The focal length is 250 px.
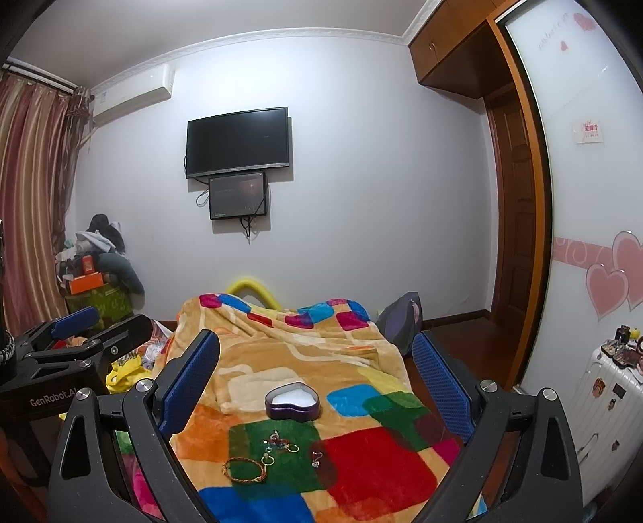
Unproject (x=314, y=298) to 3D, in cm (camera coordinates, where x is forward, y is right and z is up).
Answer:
(177.4, 0.8, -22.9)

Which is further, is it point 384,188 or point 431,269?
point 431,269

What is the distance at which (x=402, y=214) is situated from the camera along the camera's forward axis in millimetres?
1700

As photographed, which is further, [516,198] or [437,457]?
[516,198]

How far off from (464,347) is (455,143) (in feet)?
5.280

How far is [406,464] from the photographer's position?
0.259m

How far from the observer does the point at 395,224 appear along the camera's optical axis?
1.710m

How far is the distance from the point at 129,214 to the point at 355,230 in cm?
177.1

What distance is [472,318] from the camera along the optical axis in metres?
1.928

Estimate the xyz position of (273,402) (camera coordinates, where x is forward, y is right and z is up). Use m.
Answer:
(0.424, -0.078, -0.261)

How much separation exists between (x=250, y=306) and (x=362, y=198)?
3.514ft

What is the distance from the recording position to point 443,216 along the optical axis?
5.654 feet

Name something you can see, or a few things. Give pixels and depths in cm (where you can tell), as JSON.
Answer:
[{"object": "purple heart-shaped box", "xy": [292, 401], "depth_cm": 42.4}, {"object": "patchwork blanket", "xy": [281, 350], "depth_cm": 62.1}, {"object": "silver earring", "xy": [316, 459], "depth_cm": 29.1}, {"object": "braided bracelet", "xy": [244, 470]}, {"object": "sliding wardrobe door", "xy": [595, 201]}, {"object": "wall TV", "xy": [238, 142], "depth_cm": 146.0}]

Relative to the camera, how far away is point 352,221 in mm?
1686

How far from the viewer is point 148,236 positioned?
1.600 m

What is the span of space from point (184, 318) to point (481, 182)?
2.318 meters

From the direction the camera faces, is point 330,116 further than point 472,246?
No

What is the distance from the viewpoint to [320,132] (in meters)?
1.555
